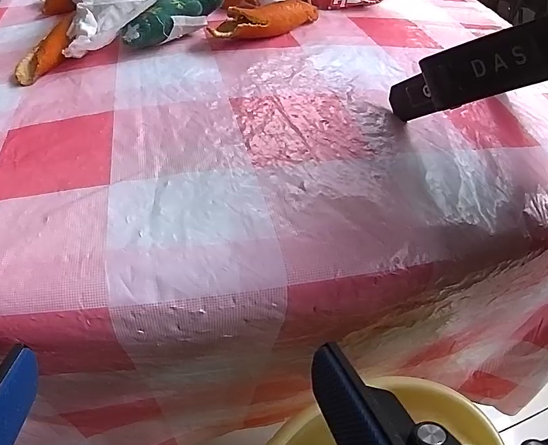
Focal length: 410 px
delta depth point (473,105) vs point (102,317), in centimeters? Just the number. 10.0
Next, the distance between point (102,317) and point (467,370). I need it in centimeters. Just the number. 34.9
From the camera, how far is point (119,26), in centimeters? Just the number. 21.3
